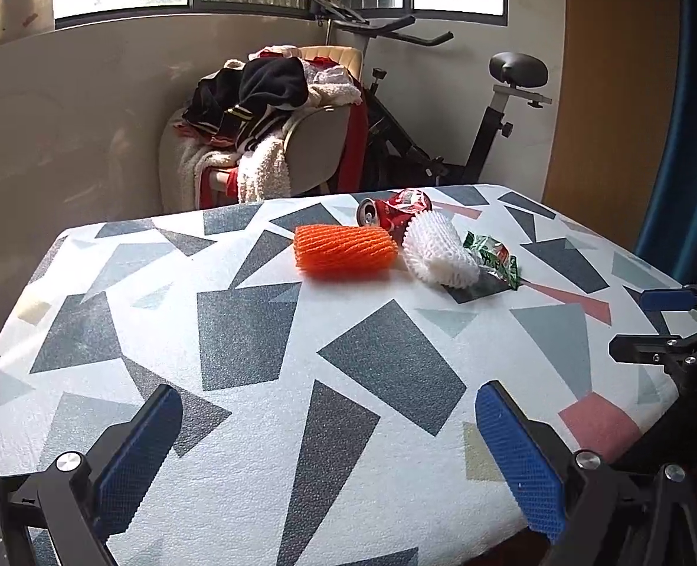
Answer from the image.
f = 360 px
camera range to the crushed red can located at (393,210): 47 centimeters
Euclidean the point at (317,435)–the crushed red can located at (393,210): 32 centimeters
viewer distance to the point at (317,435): 25 centimeters
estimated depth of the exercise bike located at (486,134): 110 centimeters
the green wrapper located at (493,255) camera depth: 41 centimeters
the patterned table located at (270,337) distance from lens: 33 centimeters
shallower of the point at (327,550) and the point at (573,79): the point at (327,550)
